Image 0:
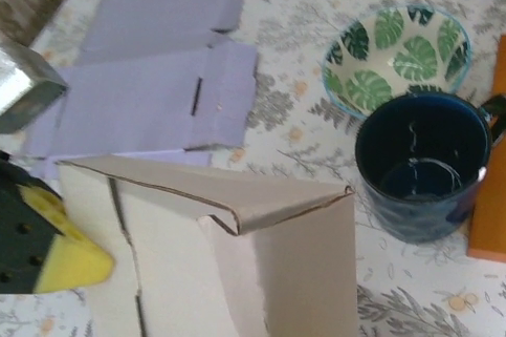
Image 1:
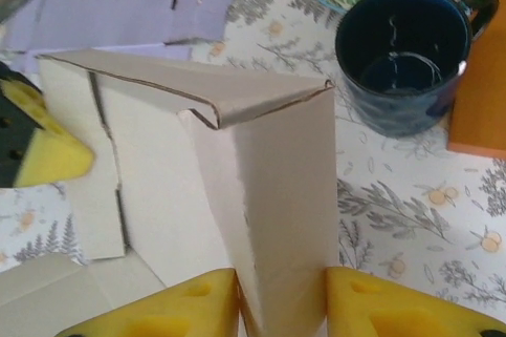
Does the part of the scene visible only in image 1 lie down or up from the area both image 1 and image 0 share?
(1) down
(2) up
1

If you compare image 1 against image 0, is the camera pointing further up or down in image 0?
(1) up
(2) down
1

